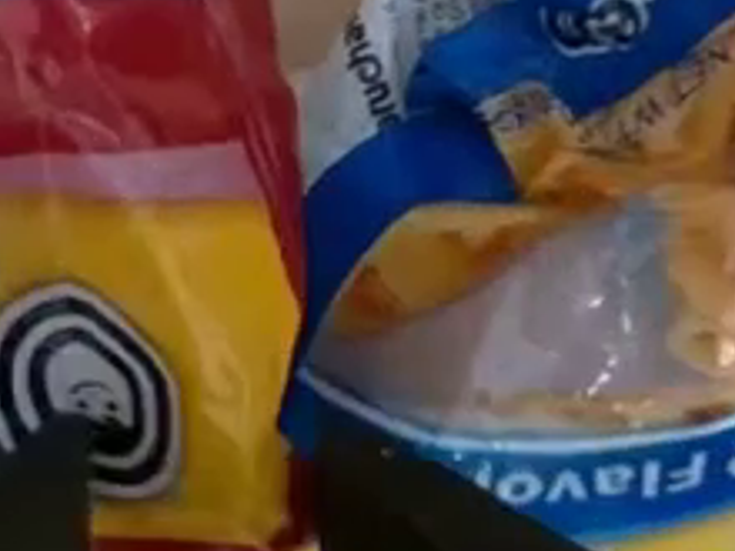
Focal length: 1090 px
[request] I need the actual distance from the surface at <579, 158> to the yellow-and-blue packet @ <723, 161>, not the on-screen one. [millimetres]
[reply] 13 millimeters
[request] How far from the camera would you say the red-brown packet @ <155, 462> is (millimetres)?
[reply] 95 millimeters
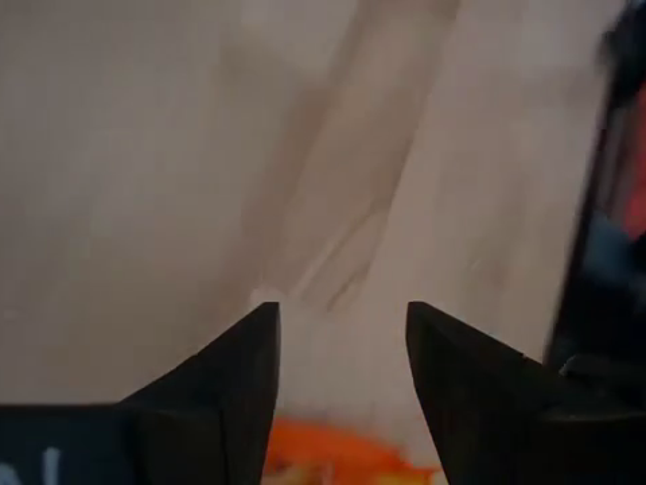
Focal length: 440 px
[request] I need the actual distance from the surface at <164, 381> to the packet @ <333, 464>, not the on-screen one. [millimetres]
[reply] 120 millimeters
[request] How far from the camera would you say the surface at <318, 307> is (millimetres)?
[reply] 162 millimeters
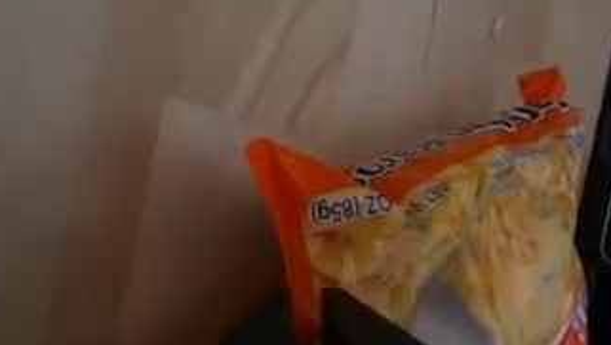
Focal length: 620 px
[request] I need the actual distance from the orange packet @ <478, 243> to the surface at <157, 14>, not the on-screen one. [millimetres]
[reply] 72 millimeters
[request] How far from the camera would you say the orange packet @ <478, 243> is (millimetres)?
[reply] 120 millimeters
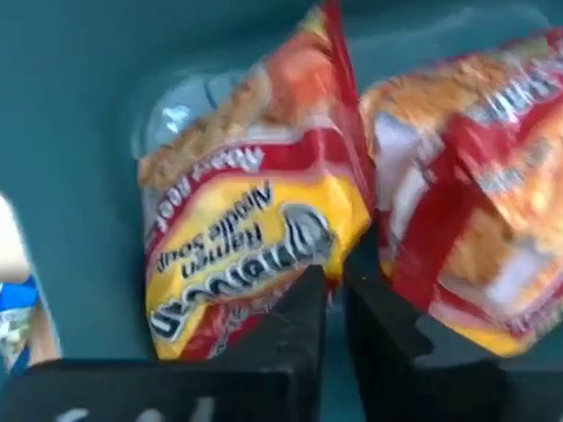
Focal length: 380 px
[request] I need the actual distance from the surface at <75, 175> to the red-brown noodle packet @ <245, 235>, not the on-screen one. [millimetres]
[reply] 71 millimeters
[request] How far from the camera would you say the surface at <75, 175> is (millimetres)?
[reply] 146 millimeters
